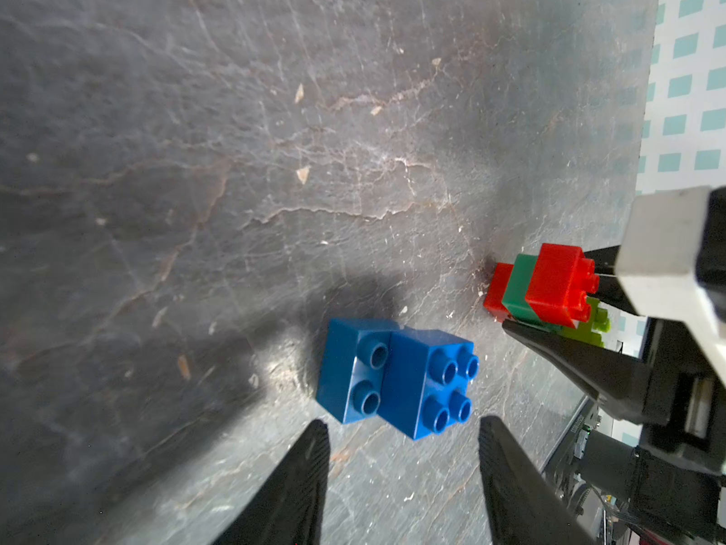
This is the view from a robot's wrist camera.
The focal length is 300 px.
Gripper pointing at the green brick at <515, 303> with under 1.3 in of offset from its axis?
no
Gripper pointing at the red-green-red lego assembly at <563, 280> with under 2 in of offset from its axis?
no
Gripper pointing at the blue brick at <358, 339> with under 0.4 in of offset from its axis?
no
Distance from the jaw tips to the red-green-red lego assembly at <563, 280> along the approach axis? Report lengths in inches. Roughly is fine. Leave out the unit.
3
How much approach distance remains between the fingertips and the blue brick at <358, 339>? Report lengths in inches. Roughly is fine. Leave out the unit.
1
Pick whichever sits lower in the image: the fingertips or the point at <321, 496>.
the point at <321, 496>
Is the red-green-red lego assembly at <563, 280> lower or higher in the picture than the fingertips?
higher
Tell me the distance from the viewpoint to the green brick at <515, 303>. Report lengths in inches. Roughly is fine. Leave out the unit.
7
